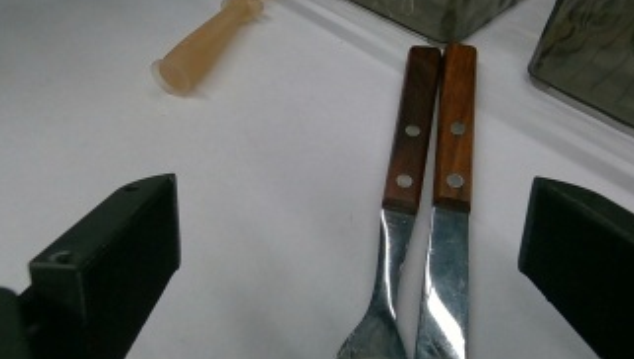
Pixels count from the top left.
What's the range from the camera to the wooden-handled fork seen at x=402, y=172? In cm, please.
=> Somewhere near 16.2 cm.
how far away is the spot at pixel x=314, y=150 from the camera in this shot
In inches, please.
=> 7.2 in or so.
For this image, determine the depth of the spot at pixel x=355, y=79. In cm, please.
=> Close to 21.0 cm.
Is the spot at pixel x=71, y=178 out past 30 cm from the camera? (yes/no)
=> No.
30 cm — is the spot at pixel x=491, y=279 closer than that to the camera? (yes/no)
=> Yes.
